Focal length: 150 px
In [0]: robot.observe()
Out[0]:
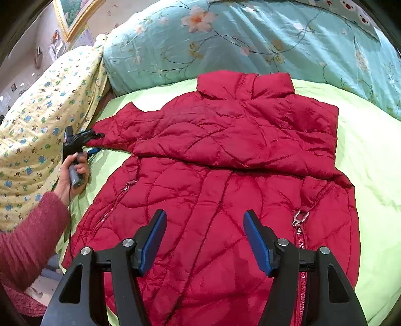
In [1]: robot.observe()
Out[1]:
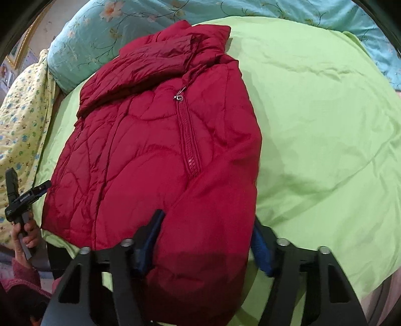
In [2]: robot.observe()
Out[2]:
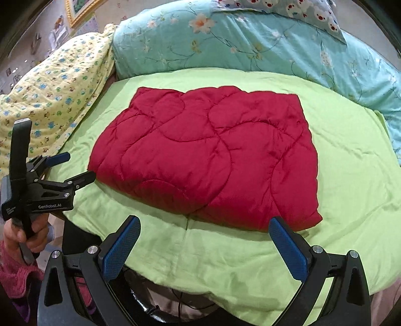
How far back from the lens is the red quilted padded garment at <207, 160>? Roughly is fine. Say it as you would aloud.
Twenty-three centimetres.
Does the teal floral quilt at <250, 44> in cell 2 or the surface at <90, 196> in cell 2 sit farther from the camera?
The teal floral quilt at <250, 44> in cell 2.
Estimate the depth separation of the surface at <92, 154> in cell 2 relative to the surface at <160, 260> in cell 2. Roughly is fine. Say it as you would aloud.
Seven centimetres.
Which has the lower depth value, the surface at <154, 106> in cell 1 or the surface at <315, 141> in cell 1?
The surface at <315, 141> in cell 1.
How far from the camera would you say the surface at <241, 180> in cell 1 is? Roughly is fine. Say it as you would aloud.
Eleven centimetres.
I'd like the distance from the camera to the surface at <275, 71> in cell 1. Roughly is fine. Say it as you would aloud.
Twenty-one centimetres.
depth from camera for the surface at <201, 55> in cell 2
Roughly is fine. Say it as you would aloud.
Fifty-four centimetres.
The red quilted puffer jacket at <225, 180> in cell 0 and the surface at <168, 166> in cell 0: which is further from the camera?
The surface at <168, 166> in cell 0.
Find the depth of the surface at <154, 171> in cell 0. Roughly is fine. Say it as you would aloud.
Twenty-eight centimetres.
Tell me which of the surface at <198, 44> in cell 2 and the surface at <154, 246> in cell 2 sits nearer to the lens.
The surface at <154, 246> in cell 2.
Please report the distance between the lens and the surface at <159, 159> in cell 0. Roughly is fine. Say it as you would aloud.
Thirty centimetres.
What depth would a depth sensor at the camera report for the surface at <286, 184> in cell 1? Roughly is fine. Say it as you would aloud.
Fifteen centimetres.
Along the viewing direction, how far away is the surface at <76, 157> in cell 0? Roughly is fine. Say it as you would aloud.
Thirty-three centimetres.
